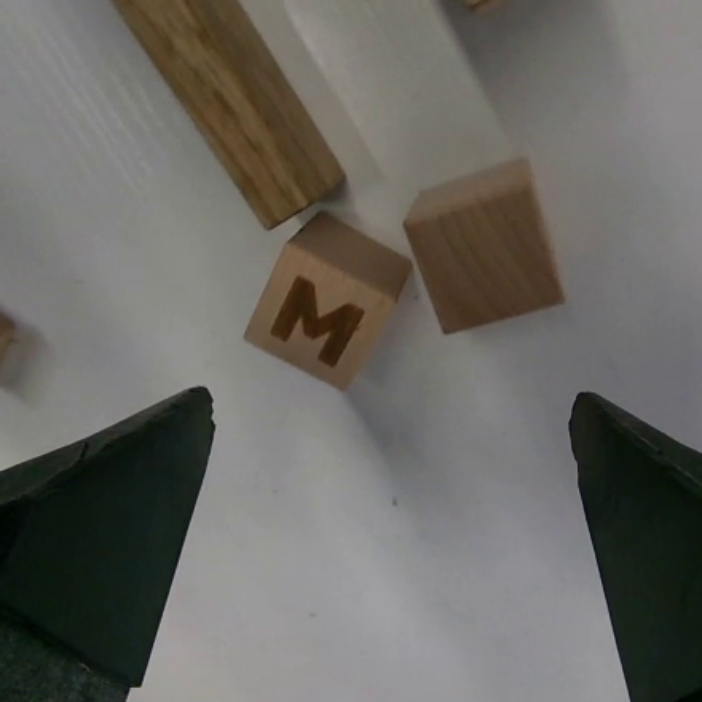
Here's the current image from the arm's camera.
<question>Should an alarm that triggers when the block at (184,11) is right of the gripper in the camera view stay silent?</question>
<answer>yes</answer>
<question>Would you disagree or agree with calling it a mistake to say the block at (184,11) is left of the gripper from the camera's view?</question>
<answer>disagree</answer>
